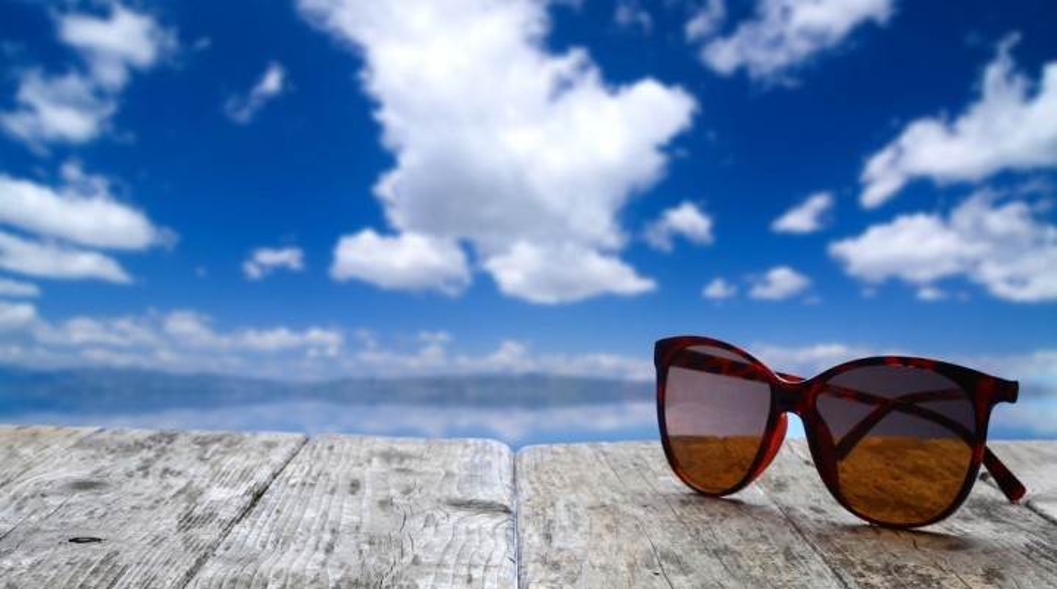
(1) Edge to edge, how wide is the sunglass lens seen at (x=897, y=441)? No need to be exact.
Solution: 54 mm
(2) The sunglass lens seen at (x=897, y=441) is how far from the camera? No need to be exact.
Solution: 362 mm
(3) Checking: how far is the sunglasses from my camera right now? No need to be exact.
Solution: 367 mm
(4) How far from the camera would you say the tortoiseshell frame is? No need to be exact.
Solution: 372 mm
